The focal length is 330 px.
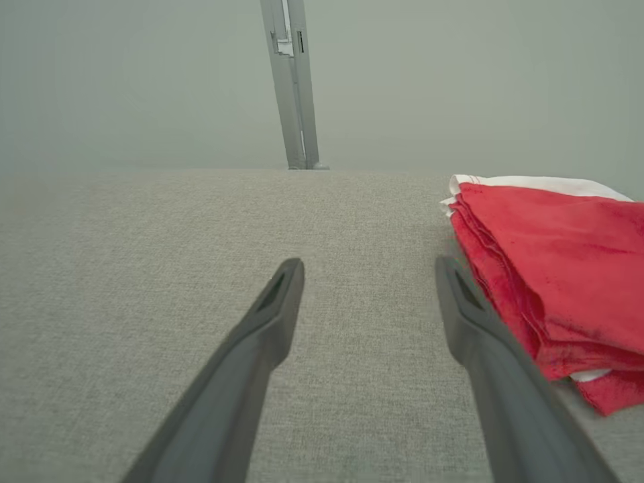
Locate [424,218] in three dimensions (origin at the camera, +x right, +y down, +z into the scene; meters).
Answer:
(0.097, -0.021, 0.302)

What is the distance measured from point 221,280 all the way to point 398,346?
0.142 meters

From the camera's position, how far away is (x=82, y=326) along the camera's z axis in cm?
24.5

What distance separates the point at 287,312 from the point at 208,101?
2.141ft

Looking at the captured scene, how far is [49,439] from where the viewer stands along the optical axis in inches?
7.30

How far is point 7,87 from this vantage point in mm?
672

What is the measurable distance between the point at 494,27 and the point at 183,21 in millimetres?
516

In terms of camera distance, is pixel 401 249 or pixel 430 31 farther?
pixel 430 31

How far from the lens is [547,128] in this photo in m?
0.575

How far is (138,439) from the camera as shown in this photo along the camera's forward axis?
7.01 inches

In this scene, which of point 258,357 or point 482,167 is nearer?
point 258,357

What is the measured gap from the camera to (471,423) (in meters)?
0.164

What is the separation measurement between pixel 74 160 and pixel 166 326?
0.724 m

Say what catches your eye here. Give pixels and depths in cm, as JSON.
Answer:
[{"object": "garment", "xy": [606, 282], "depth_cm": 16.1}]

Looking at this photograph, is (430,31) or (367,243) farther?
(430,31)

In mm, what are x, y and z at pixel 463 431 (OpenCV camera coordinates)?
(73, 99, 162)

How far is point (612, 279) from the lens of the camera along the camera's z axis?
0.533ft

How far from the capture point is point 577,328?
14.2cm
